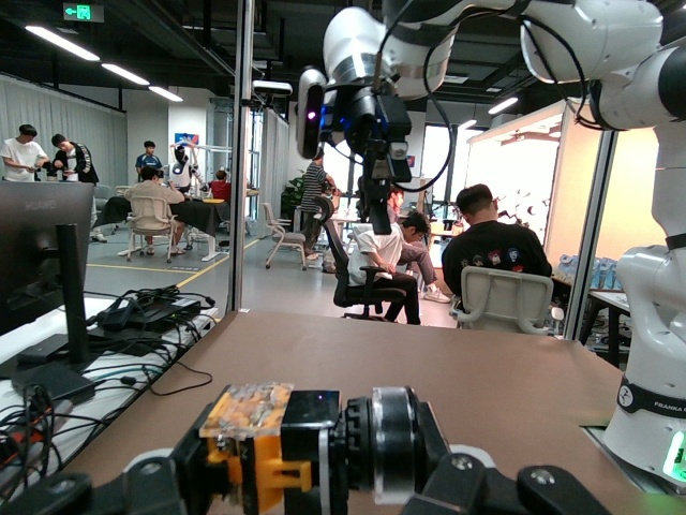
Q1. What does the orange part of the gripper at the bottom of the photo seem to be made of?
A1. It seems to be made of plastic.

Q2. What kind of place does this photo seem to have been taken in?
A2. It seems to be an indoor robotics lab or workshop with people sitting and standing in the background.

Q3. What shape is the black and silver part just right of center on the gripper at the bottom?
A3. Round, like a short cylinder.

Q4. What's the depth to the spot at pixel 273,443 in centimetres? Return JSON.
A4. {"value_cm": 11.9}

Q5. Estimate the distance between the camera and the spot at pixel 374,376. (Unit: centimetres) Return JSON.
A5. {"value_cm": 106.0}

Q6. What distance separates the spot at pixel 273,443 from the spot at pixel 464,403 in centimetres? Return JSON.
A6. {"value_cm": 92.1}

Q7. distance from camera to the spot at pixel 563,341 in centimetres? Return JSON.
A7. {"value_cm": 144.4}

